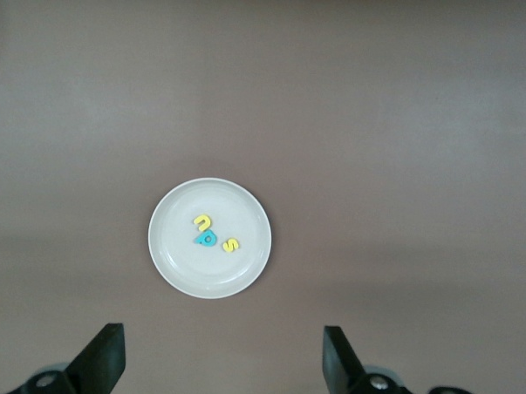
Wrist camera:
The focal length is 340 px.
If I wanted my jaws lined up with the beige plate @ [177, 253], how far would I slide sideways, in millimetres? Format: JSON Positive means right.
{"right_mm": -105}
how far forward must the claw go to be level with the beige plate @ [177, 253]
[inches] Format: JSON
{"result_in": 15.6}
